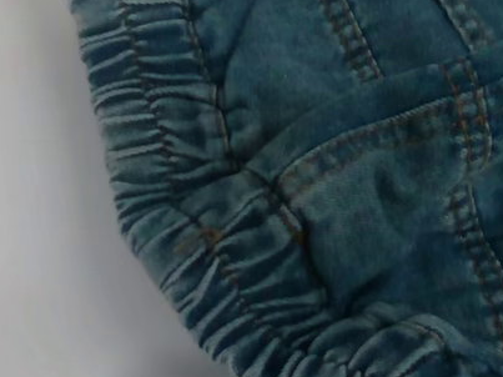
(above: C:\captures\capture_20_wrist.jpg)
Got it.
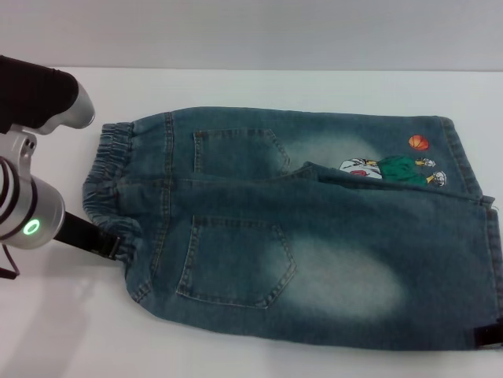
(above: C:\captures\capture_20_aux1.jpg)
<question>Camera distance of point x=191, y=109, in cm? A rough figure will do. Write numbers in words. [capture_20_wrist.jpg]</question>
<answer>twenty-seven centimetres</answer>
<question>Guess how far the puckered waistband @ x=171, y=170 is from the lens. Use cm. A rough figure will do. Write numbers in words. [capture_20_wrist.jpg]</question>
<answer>twenty-six centimetres</answer>
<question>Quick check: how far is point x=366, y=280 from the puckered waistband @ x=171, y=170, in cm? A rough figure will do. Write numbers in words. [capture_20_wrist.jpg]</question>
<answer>seven centimetres</answer>
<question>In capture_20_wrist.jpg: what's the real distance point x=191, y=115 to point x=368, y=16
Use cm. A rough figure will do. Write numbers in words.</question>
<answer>eight centimetres</answer>
